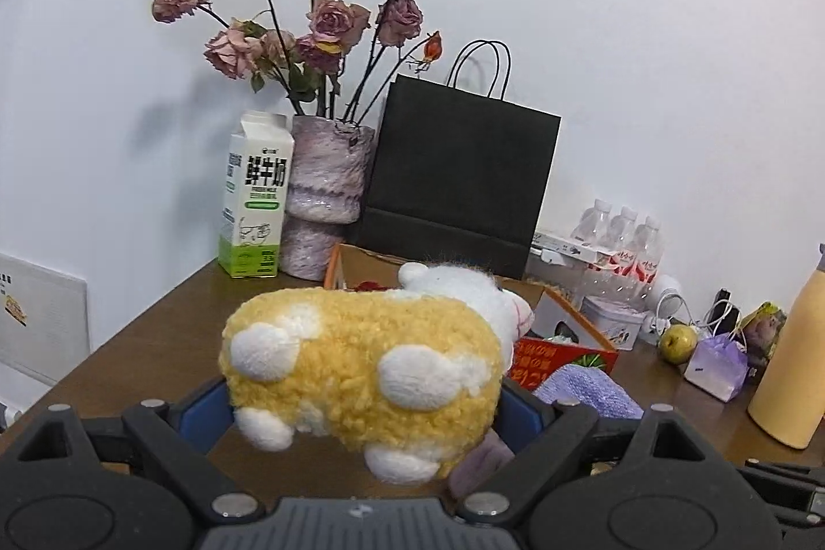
1. which direction does the white-and-yellow plush toy need to be dragged to reach the milk carton at (263, 143), right or left?
left
2. The cardboard box at (352, 265) is fixed in place. Closer to the camera or farther from it: which way does the white-and-yellow plush toy have to go to reach it?
farther
3. In this wrist-camera image, is the white-and-yellow plush toy closer to the camera than the milk carton at (263, 143) or farther from it?
closer
